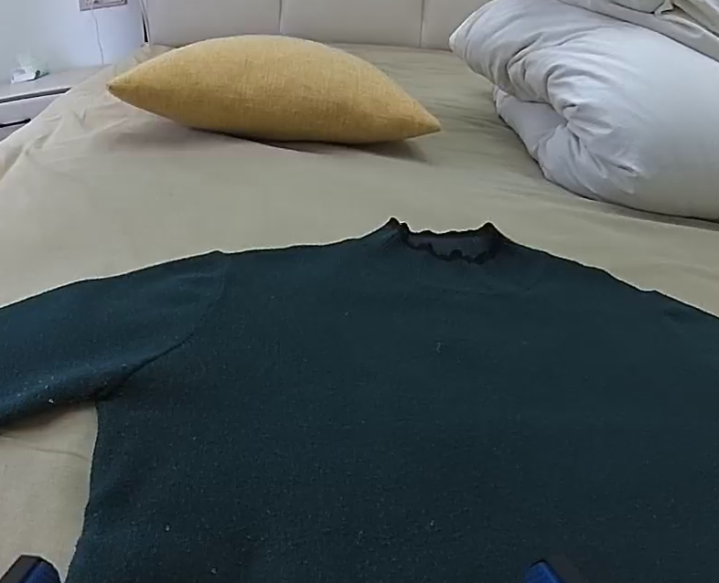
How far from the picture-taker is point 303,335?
354 mm

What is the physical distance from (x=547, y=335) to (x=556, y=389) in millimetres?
61

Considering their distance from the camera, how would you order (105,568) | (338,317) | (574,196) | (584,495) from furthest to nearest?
1. (574,196)
2. (338,317)
3. (584,495)
4. (105,568)

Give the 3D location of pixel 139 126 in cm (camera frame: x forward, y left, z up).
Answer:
(78.7, 32.5, 26.4)

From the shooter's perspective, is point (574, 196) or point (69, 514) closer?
point (69, 514)

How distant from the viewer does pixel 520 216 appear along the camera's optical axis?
0.589 metres

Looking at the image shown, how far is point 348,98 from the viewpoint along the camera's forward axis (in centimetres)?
69.5

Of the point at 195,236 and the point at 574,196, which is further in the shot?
the point at 574,196

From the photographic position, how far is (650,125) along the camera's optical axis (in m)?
0.593

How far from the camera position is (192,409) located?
28.7 centimetres

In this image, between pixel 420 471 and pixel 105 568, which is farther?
pixel 420 471

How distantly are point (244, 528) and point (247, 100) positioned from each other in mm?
582

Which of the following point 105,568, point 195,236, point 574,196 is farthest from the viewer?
point 574,196

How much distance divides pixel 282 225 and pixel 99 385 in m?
0.258

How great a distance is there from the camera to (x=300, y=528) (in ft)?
0.762

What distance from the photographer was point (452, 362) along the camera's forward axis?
349 millimetres

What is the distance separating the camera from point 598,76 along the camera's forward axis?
61.8 cm

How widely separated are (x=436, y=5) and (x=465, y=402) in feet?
5.605

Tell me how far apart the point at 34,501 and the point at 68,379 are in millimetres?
79

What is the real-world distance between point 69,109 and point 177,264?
0.723 meters

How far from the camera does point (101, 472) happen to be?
0.246 metres

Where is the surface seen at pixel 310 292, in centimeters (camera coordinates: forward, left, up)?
(39.8, 3.5, -0.1)

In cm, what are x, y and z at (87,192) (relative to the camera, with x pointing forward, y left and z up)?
(55.6, 29.1, 11.9)
